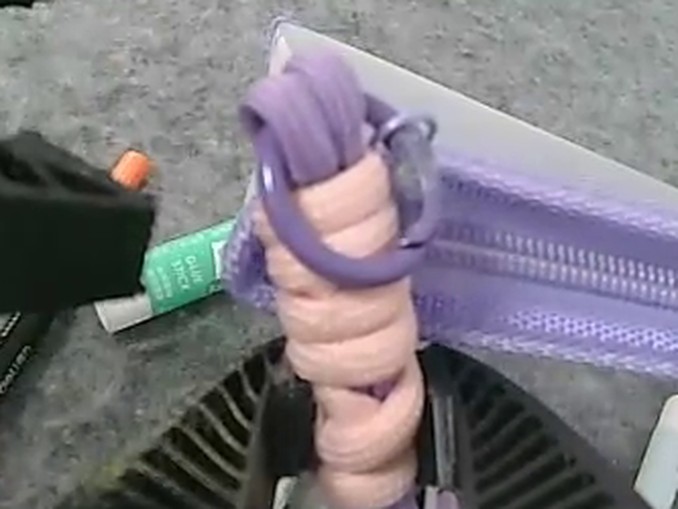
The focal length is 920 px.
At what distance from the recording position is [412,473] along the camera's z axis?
0.120 meters

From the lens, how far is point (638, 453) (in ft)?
0.936

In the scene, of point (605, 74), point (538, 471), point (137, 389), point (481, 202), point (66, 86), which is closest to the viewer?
point (538, 471)

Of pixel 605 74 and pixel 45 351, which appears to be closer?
pixel 45 351

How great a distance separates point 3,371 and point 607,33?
0.278m

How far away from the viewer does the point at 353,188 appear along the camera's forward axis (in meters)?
0.104

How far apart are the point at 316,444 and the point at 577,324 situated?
0.162ft

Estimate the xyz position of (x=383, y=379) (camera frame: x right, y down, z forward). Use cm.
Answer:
(0.6, 1.5, 11.5)

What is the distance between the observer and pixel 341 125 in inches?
4.00

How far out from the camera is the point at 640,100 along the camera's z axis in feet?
1.224

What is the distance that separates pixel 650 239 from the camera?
0.139 meters

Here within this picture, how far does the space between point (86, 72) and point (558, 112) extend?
0.181 metres

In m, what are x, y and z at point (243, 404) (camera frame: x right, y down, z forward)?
(-0.011, 0.018, 0.113)

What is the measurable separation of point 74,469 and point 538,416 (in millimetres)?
186

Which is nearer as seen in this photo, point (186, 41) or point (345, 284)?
point (345, 284)

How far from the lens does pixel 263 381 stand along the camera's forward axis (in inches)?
4.58

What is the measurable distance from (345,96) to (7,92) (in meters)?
0.258

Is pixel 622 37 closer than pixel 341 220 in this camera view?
No

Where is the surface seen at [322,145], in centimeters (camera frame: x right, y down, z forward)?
(-0.2, -1.2, 10.1)

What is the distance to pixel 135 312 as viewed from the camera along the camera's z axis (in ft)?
0.915

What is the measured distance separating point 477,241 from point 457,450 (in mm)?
38

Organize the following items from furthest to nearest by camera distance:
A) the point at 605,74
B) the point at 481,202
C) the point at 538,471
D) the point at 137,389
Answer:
the point at 605,74, the point at 137,389, the point at 481,202, the point at 538,471

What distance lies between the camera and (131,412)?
0.273 metres
